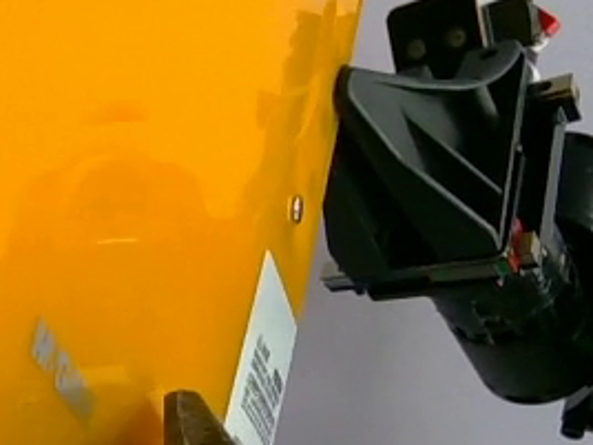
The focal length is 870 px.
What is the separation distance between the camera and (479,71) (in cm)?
34.5

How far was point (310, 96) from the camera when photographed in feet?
0.842

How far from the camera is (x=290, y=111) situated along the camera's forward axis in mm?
243

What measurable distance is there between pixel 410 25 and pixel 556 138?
0.093m

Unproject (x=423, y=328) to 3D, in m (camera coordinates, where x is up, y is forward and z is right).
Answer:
(-0.069, 0.574, 0.079)

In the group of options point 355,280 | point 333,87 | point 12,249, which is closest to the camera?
point 12,249

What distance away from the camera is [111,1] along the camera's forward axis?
153 mm

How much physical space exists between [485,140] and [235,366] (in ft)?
0.558

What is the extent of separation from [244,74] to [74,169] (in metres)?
0.082

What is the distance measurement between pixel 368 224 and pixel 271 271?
0.093 metres

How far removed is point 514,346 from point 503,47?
0.120 metres

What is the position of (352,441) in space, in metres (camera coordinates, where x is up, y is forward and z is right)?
(-0.142, 0.567, 0.036)

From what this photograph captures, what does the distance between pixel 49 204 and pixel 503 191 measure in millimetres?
207

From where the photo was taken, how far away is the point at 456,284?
0.319 m

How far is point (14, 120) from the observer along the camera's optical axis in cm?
12.4

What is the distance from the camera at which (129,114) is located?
160mm

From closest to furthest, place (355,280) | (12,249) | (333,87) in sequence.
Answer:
(12,249) < (333,87) < (355,280)

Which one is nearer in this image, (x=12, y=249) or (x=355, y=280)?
(x=12, y=249)

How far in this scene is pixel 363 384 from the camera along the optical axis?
567mm

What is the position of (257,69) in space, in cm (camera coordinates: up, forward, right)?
(3.8, 22.3, -1.0)

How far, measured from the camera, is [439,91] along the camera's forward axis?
0.311 metres
